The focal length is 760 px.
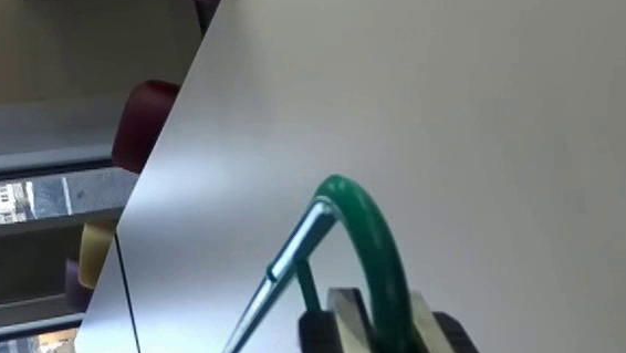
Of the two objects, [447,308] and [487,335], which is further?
[447,308]

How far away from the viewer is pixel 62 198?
3.668 metres

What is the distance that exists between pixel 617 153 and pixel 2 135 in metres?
3.195

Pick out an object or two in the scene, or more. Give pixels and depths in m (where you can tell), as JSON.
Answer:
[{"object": "coat hanger", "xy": [374, 237]}, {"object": "white table", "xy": [588, 182], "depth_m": 0.391}]

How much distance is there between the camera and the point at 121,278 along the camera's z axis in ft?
5.566

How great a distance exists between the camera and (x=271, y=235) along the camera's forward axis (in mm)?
793

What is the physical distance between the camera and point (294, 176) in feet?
2.357

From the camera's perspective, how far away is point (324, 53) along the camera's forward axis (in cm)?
63.1

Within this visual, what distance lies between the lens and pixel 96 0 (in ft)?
10.488

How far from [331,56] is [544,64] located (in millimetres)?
240

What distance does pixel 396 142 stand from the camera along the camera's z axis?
54.7 centimetres

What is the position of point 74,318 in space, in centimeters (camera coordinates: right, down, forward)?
(-110.7, 65.5, 337.4)

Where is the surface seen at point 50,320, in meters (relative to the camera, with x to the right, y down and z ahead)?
(-1.194, 0.651, 3.289)

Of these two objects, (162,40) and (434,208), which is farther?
(162,40)

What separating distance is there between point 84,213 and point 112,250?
5.929 feet

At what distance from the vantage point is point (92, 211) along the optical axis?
3706 millimetres

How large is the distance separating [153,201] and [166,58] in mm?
2074

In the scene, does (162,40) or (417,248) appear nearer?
(417,248)
